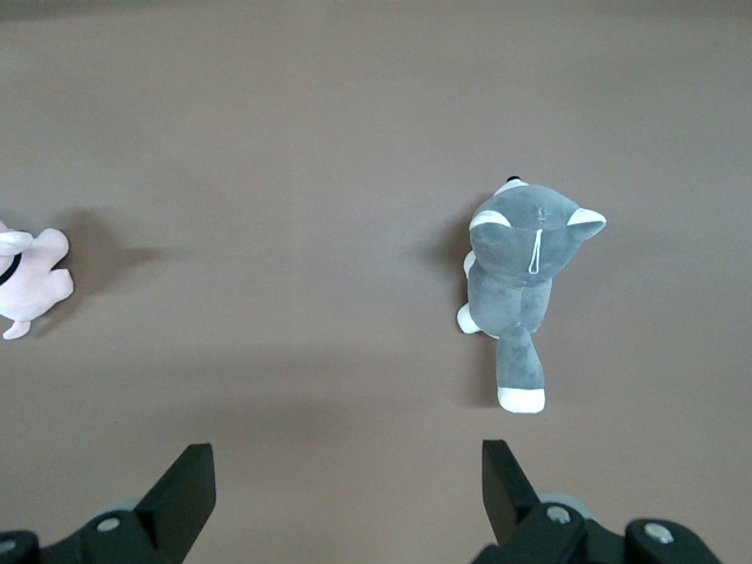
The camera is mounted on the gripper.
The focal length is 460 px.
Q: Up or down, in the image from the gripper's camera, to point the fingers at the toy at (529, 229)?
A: Up
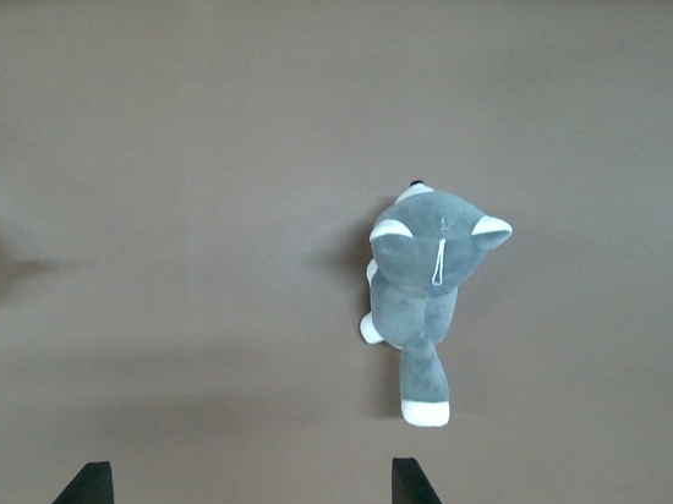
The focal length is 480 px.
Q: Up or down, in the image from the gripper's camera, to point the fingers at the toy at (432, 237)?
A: Up
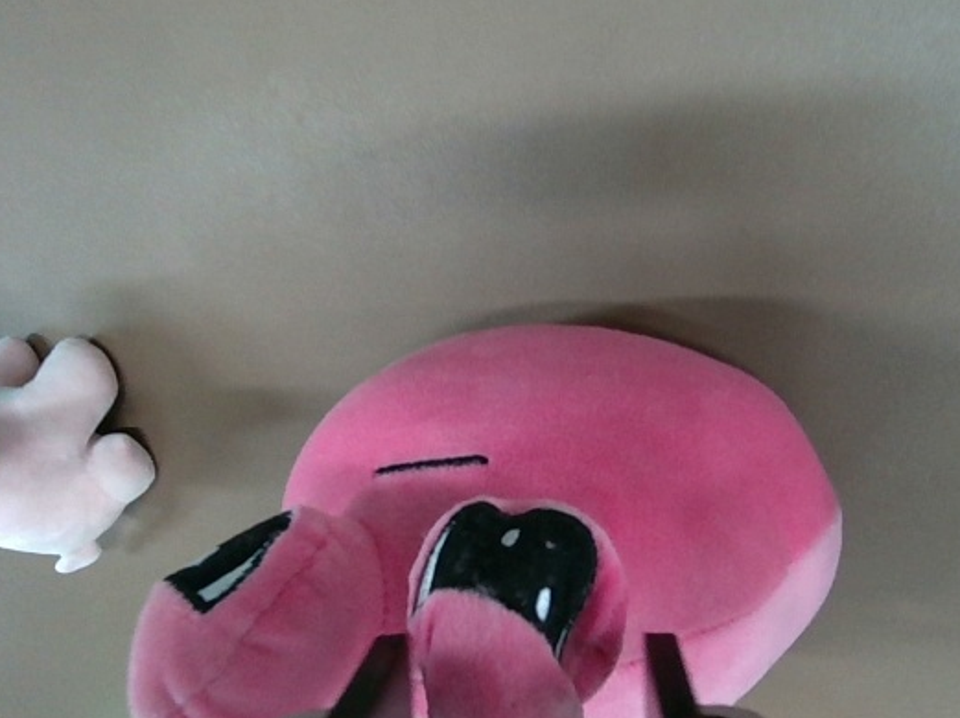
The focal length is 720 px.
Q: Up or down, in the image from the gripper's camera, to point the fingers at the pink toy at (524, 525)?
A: Up
